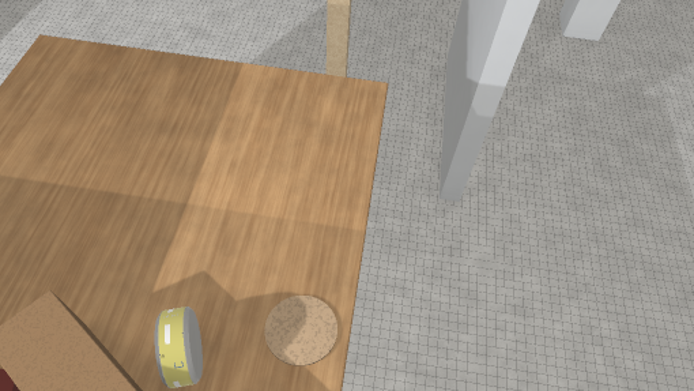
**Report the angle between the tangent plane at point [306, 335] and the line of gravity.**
90 deg.

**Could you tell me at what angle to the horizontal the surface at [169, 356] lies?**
32 deg.

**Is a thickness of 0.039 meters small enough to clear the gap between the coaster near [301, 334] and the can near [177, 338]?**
Yes.

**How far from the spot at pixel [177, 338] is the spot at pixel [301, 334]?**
0.153 meters.

